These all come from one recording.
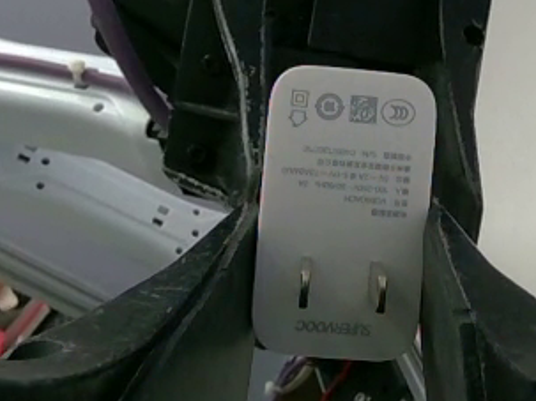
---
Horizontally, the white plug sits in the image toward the right.
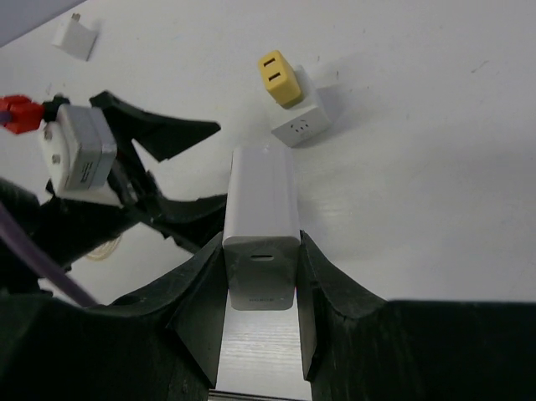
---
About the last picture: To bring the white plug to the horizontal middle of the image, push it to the right.
